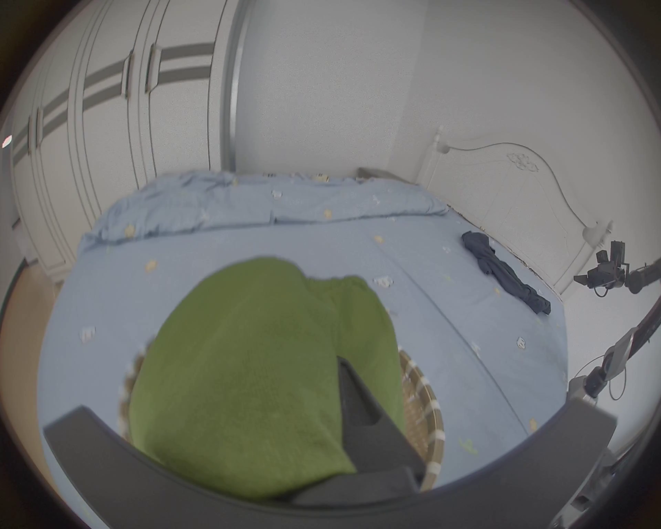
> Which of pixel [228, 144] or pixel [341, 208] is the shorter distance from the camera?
pixel [341, 208]
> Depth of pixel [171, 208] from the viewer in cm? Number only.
38.9
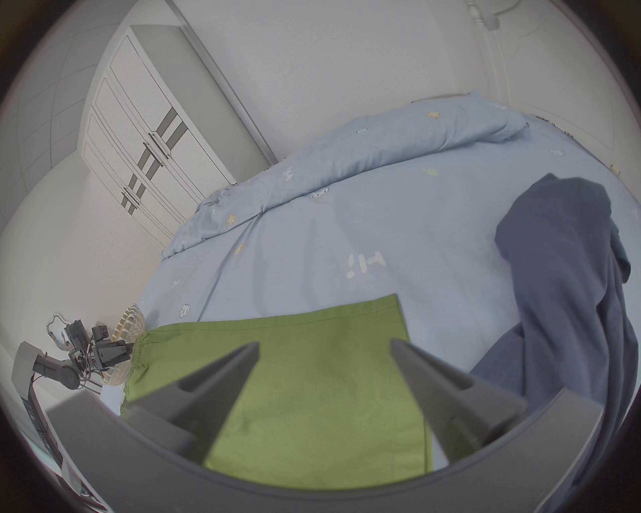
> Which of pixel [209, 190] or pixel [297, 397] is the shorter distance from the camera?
pixel [297, 397]
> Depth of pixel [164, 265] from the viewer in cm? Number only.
75.6
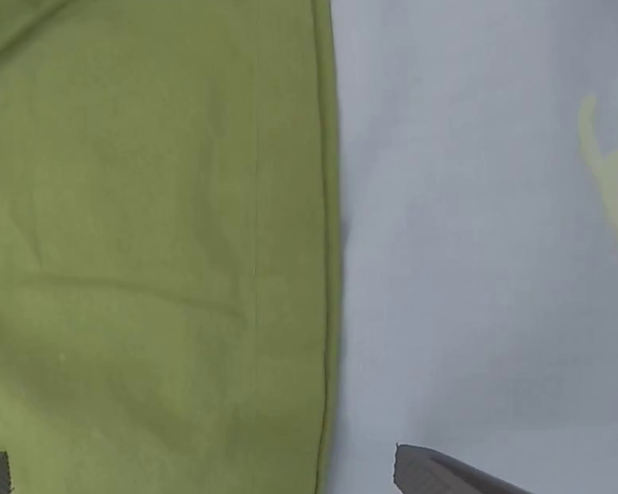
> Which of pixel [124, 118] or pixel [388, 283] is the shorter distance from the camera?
pixel [388, 283]
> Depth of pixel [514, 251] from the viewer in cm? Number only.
10.6
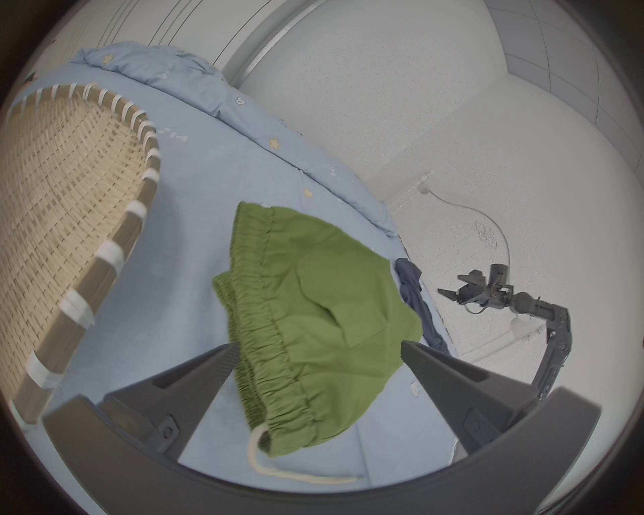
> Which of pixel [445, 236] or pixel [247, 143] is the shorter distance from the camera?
pixel [247, 143]
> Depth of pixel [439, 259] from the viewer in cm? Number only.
107.3
